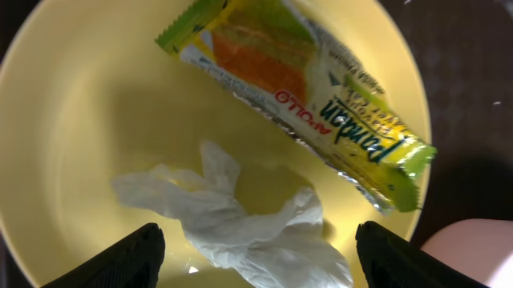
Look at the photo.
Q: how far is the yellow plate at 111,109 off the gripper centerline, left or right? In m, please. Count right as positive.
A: -0.065
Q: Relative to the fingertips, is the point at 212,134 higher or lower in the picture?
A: higher
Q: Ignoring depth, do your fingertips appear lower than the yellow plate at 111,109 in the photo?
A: yes
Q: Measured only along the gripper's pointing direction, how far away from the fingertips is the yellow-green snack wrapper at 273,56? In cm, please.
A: 5.4
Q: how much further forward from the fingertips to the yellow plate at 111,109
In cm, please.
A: 4.0
